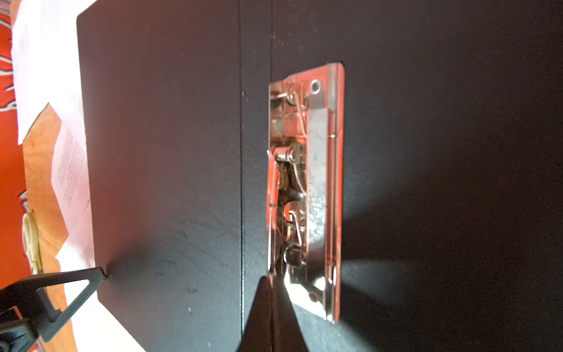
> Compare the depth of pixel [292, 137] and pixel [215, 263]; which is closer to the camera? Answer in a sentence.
Pixel [292, 137] is nearer.
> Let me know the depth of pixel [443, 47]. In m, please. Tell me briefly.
About 0.066 m.
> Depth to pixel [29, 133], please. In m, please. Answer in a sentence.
The camera is 0.397 m from pixel [29, 133].
